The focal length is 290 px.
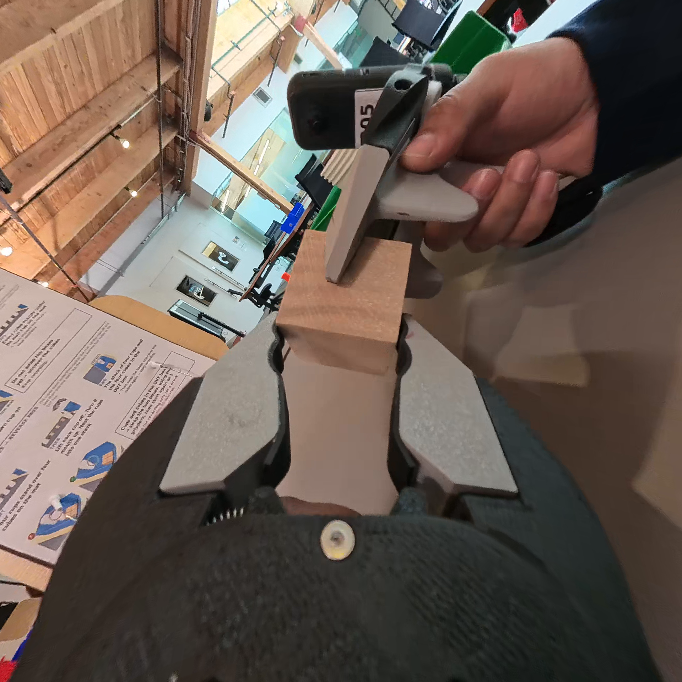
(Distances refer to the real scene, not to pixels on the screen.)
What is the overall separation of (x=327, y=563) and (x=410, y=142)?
0.543 ft

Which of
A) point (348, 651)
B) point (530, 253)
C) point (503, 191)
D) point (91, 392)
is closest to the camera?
point (348, 651)

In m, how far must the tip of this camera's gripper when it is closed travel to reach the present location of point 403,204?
0.060

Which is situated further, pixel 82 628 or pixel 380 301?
pixel 380 301

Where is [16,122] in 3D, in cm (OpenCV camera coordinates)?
(-327.1, -220.5, 288.1)

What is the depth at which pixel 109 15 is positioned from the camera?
3.078m

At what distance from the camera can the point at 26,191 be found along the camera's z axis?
3.092 metres

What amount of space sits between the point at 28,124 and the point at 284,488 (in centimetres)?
485.9

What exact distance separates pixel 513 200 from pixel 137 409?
1.557ft

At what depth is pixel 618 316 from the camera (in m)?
0.138

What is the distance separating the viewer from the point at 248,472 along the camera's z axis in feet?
0.216

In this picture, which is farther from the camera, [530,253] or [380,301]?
[530,253]

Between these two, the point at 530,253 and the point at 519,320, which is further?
the point at 530,253

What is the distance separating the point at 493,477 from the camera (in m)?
0.064

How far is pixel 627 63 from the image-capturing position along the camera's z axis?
136 millimetres

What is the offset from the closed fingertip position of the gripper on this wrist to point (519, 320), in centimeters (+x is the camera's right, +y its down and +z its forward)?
(11.4, 0.2, 2.9)

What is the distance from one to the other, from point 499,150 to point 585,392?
0.138 metres

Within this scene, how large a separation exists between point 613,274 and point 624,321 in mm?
32

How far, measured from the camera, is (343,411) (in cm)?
29.7

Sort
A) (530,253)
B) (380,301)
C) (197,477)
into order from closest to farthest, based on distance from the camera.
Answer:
(197,477), (380,301), (530,253)

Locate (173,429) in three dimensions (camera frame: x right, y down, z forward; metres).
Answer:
(-0.043, 0.023, 0.074)

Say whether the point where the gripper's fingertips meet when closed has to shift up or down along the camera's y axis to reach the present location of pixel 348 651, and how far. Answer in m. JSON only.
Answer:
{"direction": "down", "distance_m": 0.056}

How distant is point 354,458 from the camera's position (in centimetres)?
24.1

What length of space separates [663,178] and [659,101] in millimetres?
39

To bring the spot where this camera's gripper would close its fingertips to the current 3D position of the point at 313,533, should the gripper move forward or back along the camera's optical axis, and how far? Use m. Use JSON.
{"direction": "back", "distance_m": 0.102}

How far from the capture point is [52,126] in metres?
3.262

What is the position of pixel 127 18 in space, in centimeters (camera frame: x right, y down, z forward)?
(-246.2, -372.1, 330.3)
